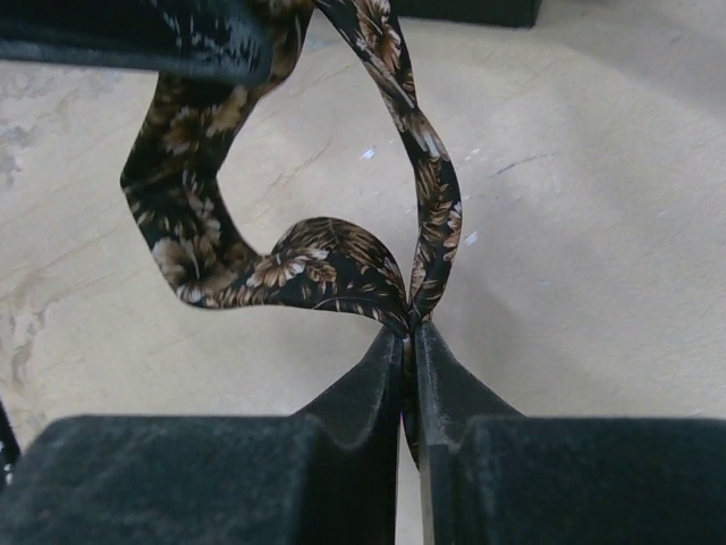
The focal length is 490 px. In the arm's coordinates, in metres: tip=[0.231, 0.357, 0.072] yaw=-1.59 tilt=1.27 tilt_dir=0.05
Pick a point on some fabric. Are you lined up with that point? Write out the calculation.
Fabric: at (329, 267)
Going straight down, the gripper lands at: (408, 331)
Error right in the image ≈ -0.017 m
Error up in the image ≈ 0.014 m
Image right, in the arm's axes = (cos(yaw), sin(yaw)) = (cos(-1.59), sin(-1.59)) = (-0.019, -1.000)
Image up, in the arm's axes = (-sin(yaw), cos(yaw)) = (1.000, -0.019)
Move = error right · image right + error up · image up = -0.017 · (-0.019, -1.000) + 0.014 · (1.000, -0.019) = (0.014, 0.017) m
Goal = tip + move = (0.231, 0.357) + (0.014, 0.017) = (0.245, 0.374) m
Length of the move = √(0.014² + 0.017²) = 0.022 m
Lined up (within 0.02 m)? 0.022 ≥ 0.02, so no
